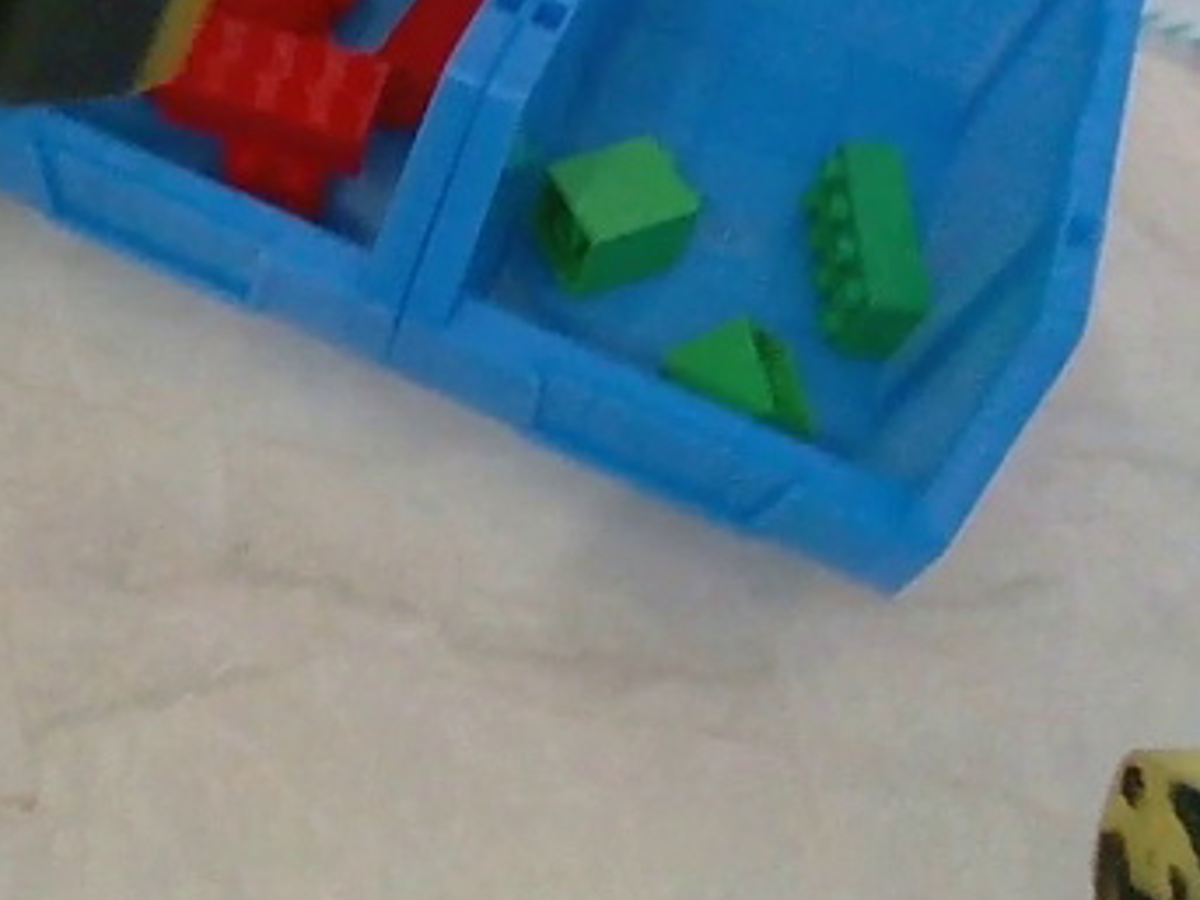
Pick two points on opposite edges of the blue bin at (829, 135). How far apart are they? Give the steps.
Actual size ~ 15.3 cm
Opposite edges: (523, 12), (1097, 244)
Size in pixels = sqrt((1097 - 523)**2 + (244 - 12)**2) = 619 px
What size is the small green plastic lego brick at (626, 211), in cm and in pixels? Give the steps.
Actual size ~ 5.0 cm
Opposite edges: (540, 240), (693, 189)
Size in pixels = sqrt((693 - 540)**2 + (240 - 189)**2) = 161 px
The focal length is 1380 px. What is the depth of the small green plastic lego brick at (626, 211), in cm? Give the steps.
Distance = focal length * actual size / size in pixels = 1380 * 5.0 / 161 = 42.9 cm
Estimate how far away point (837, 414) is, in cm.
42.6
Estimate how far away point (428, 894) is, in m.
0.341
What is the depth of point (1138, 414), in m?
0.445
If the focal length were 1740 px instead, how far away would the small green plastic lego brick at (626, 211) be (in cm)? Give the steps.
Distance = focal length * actual size / size in pixels = 1740 * 5.0 / 161 = 54.0 cm
